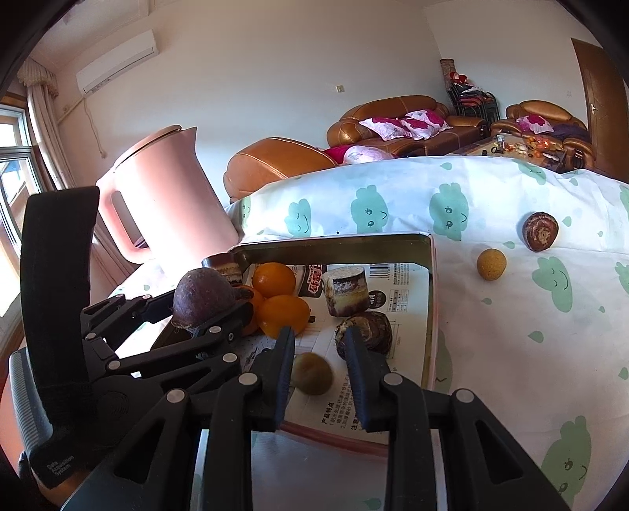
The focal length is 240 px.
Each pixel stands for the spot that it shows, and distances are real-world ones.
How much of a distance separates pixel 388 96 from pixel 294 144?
2315mm

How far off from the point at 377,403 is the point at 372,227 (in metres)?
0.223

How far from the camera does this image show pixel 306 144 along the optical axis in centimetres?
114.1

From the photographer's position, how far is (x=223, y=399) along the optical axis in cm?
6.3

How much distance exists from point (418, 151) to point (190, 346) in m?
2.239

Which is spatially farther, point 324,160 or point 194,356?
point 324,160

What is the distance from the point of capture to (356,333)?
105mm

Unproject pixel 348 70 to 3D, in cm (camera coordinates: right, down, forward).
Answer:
(36.3, -233.7, 208.9)

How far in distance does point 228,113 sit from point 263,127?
387 millimetres

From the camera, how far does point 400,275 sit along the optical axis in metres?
0.197

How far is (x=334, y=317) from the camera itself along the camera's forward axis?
0.189m

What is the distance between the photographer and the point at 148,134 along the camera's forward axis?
148.0 cm

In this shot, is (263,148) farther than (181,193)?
Yes

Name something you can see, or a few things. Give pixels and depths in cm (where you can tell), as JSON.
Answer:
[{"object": "small yellow fruit", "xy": [491, 264], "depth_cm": 15.6}, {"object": "small yellow-brown fruit", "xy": [313, 374], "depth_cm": 13.7}, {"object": "dark brown fruit", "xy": [539, 232]}, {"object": "dark round fruit", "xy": [368, 332]}, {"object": "tin", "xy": [427, 283]}, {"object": "cloud-print tablecloth", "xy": [511, 354], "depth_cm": 11.1}]

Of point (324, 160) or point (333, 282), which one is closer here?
point (333, 282)

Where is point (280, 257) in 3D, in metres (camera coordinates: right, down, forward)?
(-0.037, -0.013, 0.239)

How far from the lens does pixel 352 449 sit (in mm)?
76

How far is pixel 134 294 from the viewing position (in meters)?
0.312
